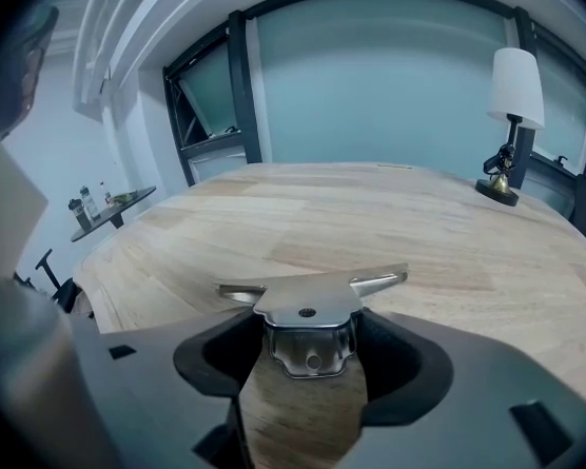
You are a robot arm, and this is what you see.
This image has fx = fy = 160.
Operator: From where this photo was taken, how far away is the spot at (339, 141)? Use inches. A rough figure will do. Return JSON.
Robot: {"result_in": 32}
Operator: The spot at (218, 271) or the spot at (311, 122), which one's closer? Return JSON.
Robot: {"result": "spot at (218, 271)"}
Operator: Find how much deeper the spot at (360, 119) is than the spot at (397, 207) in this image. Use inches. A rough figure will do. Return JSON.
Robot: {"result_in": 19}
Operator: What's the range from the camera to the spot at (292, 259)? Use inches. A rough figure will do. Return JSON.
Robot: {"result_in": 6}
